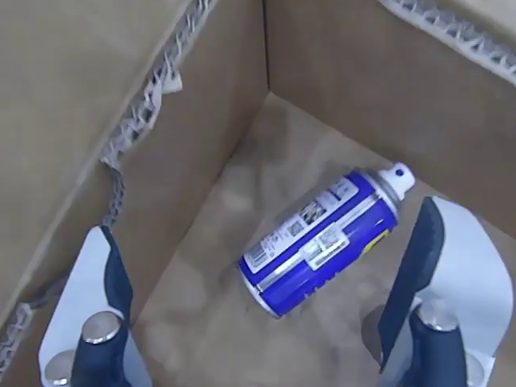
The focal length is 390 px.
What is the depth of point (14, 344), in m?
0.128
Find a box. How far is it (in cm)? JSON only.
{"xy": [44, 17], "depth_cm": 8.9}
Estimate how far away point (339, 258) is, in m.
0.225
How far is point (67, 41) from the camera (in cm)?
9.6
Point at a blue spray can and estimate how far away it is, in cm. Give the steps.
Location: (350, 217)
Opposite edges: (251, 294), (410, 170)
Size in the image = √((410 − 251)² + (294 − 170)²) = 202 px
Real size ≈ 12.5 cm
Distance from the camera = focal length × real size ÷ size in the image = 390 × 12.5 ÷ 202 = 24.1 cm
